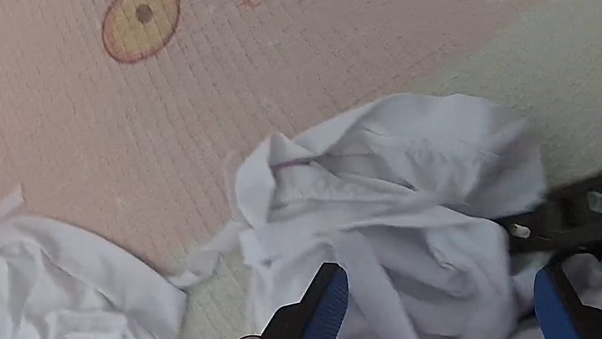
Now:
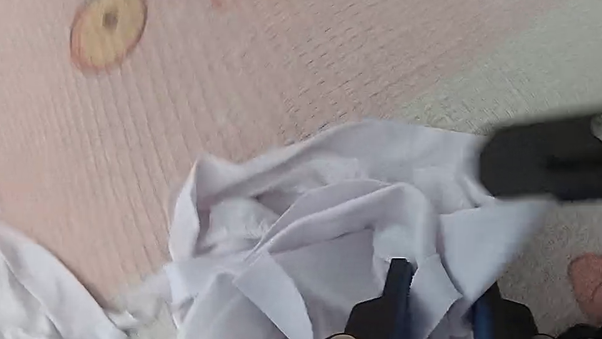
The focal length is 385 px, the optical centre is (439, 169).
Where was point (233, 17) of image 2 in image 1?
[263, 12]
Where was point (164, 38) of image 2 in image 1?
[198, 31]
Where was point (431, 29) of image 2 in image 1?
[437, 22]
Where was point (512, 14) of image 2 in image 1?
[501, 9]
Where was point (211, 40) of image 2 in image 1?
[245, 33]
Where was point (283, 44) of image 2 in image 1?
[313, 35]
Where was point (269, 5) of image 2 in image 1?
[295, 2]
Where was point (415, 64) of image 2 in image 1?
[427, 51]
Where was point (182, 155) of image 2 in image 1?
[231, 131]
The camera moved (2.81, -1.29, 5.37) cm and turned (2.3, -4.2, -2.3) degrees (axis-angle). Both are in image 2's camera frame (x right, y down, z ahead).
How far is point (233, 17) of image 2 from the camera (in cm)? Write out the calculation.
In image 1: (263, 12)
Lens distortion: too large to triangulate
Depth ≈ 22.2 cm
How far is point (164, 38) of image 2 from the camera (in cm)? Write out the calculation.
In image 1: (198, 31)
Lens distortion: too large to triangulate
Depth ≈ 20.9 cm
